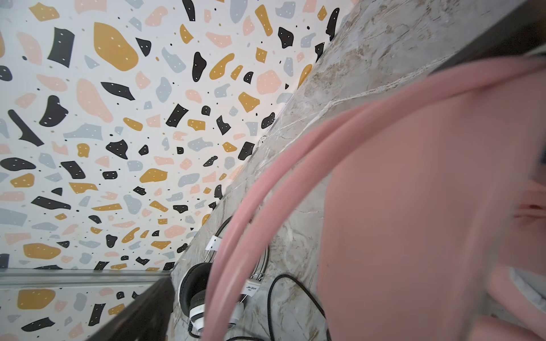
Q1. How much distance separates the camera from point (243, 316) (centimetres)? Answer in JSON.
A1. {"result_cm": 38}

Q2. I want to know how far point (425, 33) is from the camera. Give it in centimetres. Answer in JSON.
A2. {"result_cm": 28}

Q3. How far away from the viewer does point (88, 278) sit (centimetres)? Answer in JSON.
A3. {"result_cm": 55}

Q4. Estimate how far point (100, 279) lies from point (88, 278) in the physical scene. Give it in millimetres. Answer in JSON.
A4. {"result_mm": 28}

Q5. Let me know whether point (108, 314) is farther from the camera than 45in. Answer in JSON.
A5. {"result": false}

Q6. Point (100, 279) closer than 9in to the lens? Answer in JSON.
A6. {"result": false}

